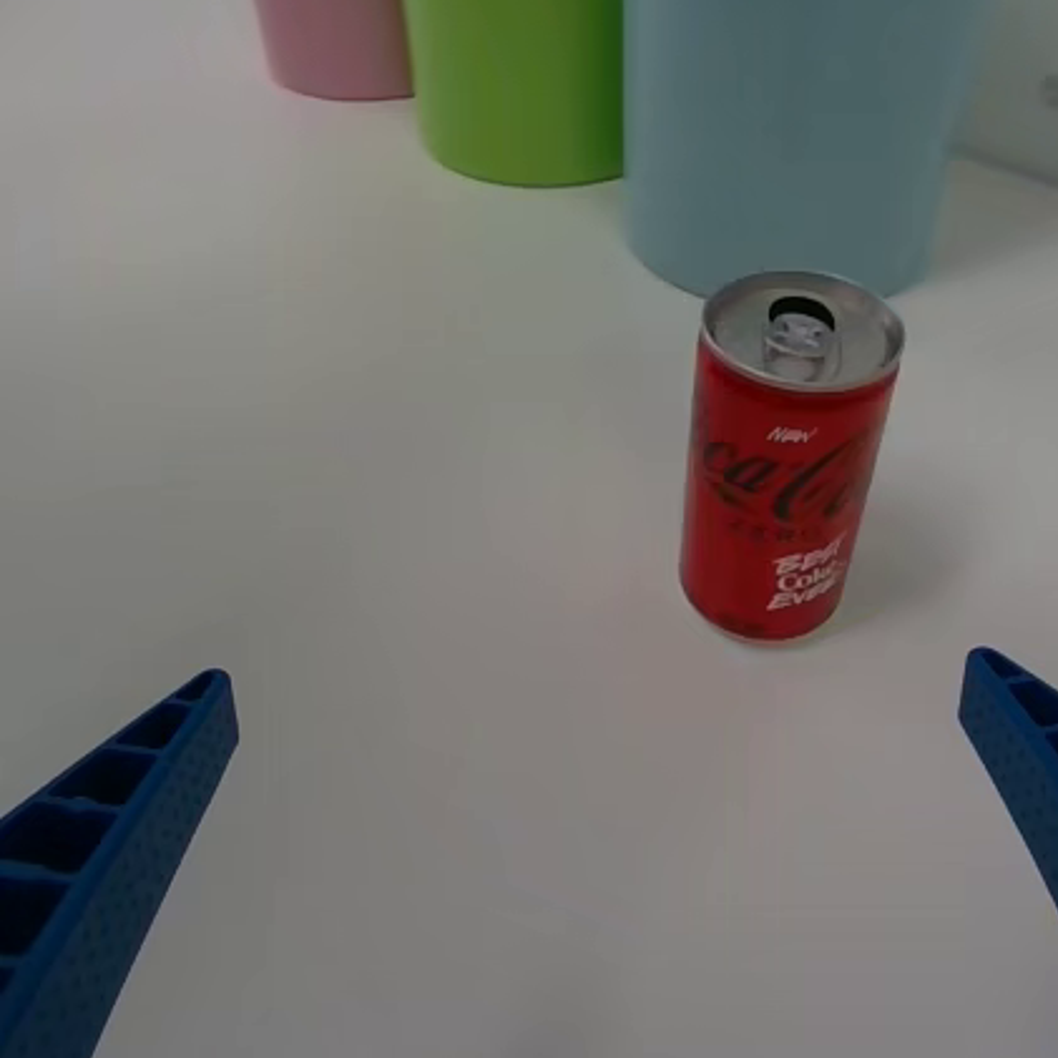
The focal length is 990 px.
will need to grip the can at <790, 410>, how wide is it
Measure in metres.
0.049
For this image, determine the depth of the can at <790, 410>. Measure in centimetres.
24.1
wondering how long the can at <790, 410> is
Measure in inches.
4.3
